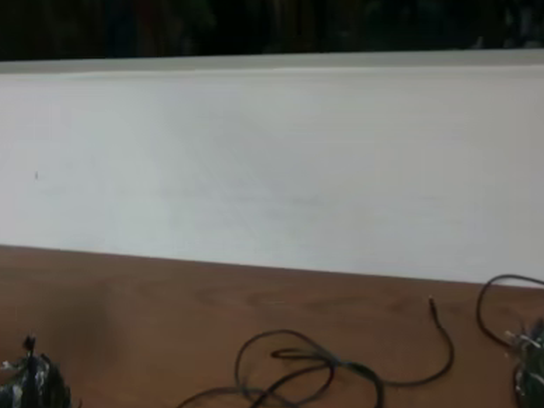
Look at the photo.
I wonder if point (476, 340) is further away from the camera than point (239, 290). Return JSON.

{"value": false}

How far off is point (177, 218) from the white wall at (285, 167) in mm? Return JSON.

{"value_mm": 239}

How far does the camera sit from the white wall at (285, 167) in mm? Return JSON.

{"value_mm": 778}

Let me know the depth of point (177, 218). (in mm) Return JSON.

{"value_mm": 868}

